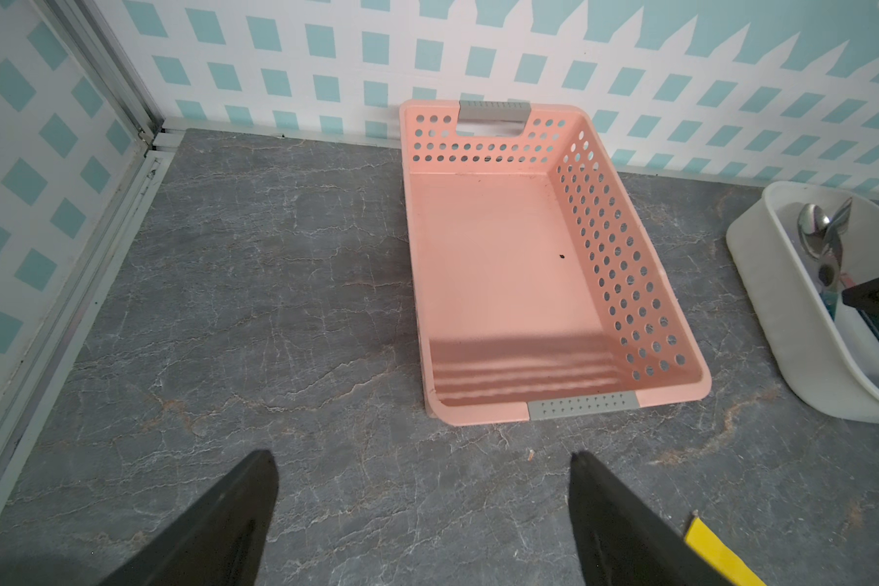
### Should a rope on the white tray located at <804, 325> be pulled rightwards to centre it in the frame?
(1) no
(2) yes
(1)

### Suppose a robot must pull the white tray located at <804, 325>, not push it, so it ends up further off-centre in the image. Which side of the white tray located at <804, 325> should the gripper hold, right or left?
(1) left
(2) right
(2)

